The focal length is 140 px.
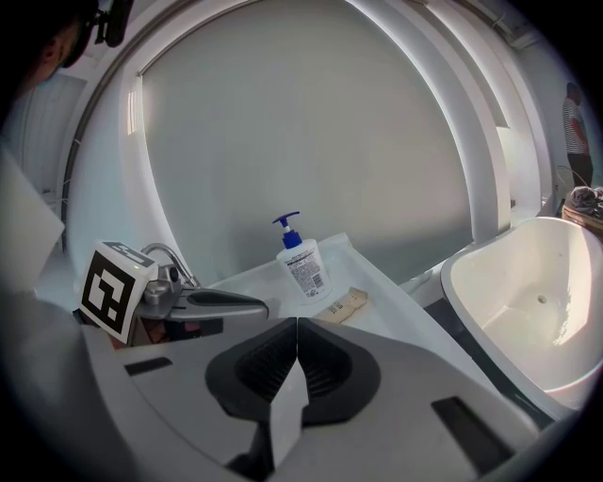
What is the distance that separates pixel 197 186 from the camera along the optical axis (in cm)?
50.4

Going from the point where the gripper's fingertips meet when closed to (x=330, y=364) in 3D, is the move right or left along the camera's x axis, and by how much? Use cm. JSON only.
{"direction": "right", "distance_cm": 2.3}

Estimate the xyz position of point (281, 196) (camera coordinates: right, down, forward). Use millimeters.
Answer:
(-75, -173, 505)

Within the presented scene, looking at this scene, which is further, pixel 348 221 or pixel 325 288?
pixel 348 221

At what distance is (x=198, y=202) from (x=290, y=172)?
1.362 ft

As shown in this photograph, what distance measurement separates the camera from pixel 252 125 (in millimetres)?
433

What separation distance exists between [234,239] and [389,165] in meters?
0.683

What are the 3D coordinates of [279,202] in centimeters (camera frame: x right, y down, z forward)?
(-8.2, -15.0, 51.1)

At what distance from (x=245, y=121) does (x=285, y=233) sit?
20.63 inches

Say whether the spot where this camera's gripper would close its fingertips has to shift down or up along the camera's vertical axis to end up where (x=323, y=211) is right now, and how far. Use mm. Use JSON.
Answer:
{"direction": "up", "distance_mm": 171}

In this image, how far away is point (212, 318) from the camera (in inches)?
4.65

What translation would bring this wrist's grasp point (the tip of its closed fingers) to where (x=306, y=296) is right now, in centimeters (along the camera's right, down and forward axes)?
(1.6, 4.5, 15.0)

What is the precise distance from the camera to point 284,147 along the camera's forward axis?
455mm

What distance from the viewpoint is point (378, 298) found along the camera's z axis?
7.31 inches

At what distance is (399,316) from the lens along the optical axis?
0.140m

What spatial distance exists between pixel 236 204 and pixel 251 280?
0.296 meters

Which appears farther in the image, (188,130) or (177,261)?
(188,130)

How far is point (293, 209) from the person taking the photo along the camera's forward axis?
515 mm

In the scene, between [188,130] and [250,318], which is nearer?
[250,318]

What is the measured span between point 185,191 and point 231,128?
33.7 centimetres

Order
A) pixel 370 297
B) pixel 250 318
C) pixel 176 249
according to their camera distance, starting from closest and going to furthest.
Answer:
1. pixel 250 318
2. pixel 370 297
3. pixel 176 249

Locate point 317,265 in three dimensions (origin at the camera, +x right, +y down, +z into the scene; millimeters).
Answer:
(29, 39, 251)

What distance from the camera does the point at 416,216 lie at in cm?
49.4

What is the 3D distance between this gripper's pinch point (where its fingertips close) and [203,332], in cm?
10.4

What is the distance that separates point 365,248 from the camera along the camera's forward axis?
0.543 metres

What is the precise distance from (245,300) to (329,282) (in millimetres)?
171

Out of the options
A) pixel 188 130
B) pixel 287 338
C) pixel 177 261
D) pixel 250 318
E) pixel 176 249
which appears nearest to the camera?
pixel 287 338
